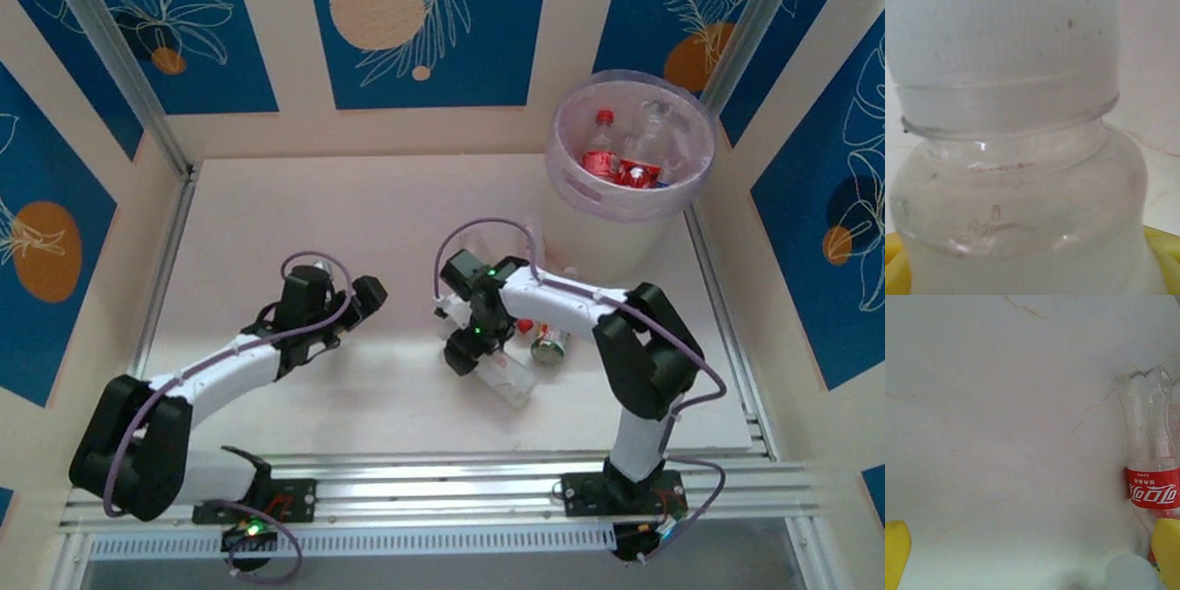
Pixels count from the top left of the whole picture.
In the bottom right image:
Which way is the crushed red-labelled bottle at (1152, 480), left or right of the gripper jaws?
right

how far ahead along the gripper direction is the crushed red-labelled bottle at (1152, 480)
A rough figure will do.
6 inches

